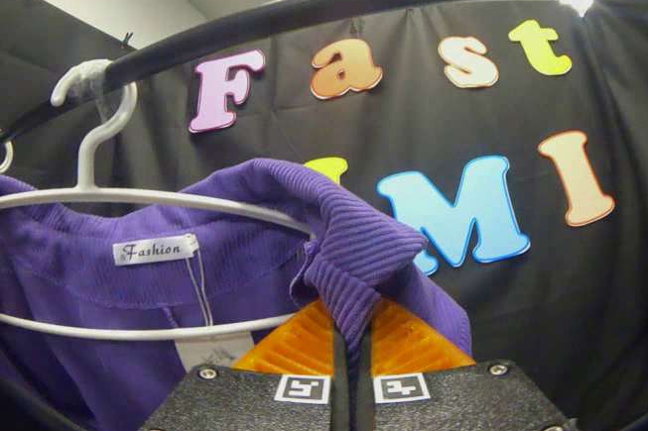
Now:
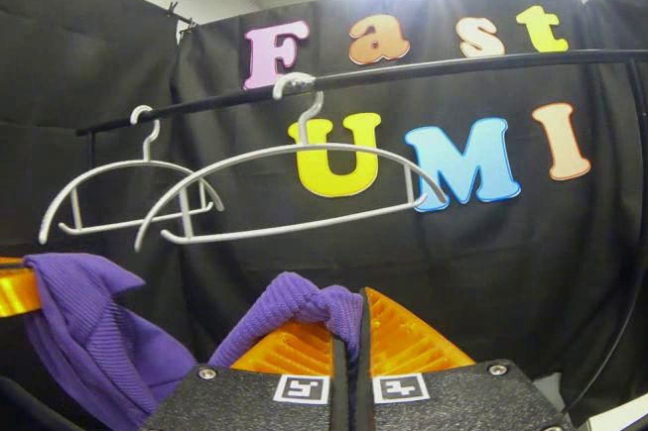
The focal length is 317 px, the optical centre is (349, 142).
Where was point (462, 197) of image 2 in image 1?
[455, 259]
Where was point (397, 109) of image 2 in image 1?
[368, 152]
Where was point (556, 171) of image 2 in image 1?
[572, 216]
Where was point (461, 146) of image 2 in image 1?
[451, 193]
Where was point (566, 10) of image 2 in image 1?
[563, 23]
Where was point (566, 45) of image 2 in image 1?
[569, 62]
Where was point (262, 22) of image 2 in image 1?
[214, 53]
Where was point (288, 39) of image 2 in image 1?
[241, 71]
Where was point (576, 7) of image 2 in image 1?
[573, 19]
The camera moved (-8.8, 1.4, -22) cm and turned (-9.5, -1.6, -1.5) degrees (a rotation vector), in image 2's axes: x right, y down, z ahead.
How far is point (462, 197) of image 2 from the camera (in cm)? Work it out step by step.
Same point in image 1: (455, 259)
Lens distortion: too large to triangulate
Depth by eye: about 96.4 cm
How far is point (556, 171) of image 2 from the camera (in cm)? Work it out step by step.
Same point in image 1: (572, 216)
Lens distortion: too large to triangulate
Depth by eye: about 92.6 cm
